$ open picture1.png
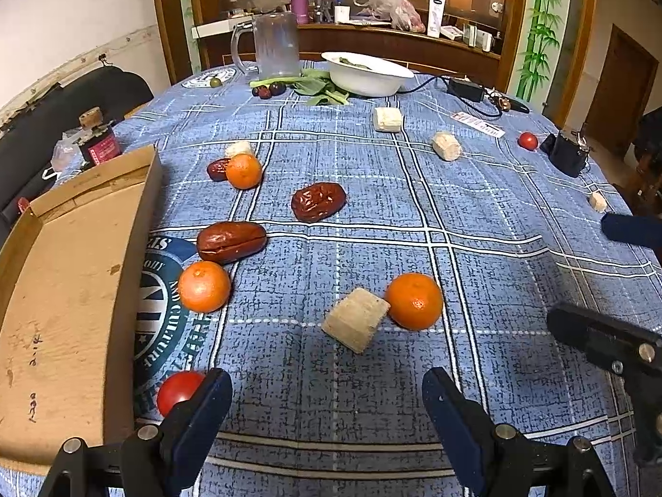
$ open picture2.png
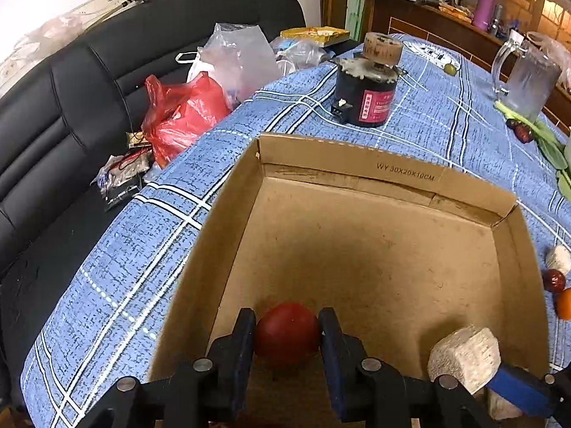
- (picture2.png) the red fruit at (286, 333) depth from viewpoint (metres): 0.10
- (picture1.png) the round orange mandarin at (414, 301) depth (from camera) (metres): 0.16
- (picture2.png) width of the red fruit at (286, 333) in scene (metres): 0.03
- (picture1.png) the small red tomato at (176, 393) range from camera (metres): 0.12
